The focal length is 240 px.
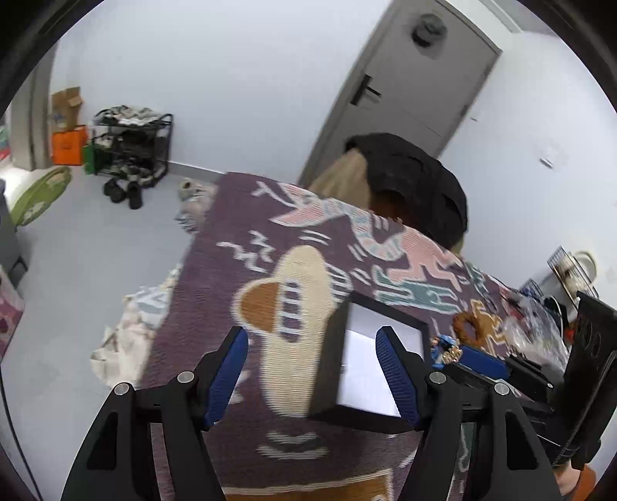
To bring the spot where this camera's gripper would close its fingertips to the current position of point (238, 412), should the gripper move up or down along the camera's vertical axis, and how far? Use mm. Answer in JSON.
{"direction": "down", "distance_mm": 83}

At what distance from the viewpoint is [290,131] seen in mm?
1389

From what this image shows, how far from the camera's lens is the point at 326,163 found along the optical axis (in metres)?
1.574

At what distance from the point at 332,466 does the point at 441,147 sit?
195.7 cm

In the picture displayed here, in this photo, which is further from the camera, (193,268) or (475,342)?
(475,342)

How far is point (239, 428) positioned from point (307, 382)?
7.9cm

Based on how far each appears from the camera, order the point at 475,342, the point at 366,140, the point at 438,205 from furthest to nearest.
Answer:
the point at 438,205 > the point at 366,140 > the point at 475,342

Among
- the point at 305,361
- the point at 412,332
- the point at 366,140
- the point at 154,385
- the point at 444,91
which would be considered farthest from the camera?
the point at 444,91

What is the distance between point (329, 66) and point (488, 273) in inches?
58.94

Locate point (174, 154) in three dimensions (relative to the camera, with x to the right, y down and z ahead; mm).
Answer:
(-1014, -847, 1404)

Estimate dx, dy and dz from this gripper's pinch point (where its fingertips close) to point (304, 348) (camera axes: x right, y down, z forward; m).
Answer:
(-0.006, 0.046, 0.099)

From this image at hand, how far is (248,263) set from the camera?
10.68 inches

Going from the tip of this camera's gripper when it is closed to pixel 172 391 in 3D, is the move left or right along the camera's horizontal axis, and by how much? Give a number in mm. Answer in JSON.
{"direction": "left", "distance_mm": 47}

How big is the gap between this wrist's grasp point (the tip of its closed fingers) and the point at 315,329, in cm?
12.4

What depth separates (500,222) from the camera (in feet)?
3.096

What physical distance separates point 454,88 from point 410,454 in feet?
6.373

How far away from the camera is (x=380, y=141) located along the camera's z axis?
0.603 metres

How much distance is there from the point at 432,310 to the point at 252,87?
153.9cm

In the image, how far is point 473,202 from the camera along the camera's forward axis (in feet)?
3.760

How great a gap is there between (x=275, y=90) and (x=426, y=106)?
102.1cm

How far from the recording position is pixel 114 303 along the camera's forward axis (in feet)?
2.580

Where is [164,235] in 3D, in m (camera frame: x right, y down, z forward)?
(-0.818, -0.184, 1.140)

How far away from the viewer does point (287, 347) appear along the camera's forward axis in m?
0.223

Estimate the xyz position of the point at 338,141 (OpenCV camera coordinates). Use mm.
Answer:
(189, -863, 1449)

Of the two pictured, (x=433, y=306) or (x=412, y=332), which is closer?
(x=412, y=332)

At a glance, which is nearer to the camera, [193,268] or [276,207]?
[193,268]

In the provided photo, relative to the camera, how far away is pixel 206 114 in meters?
1.224
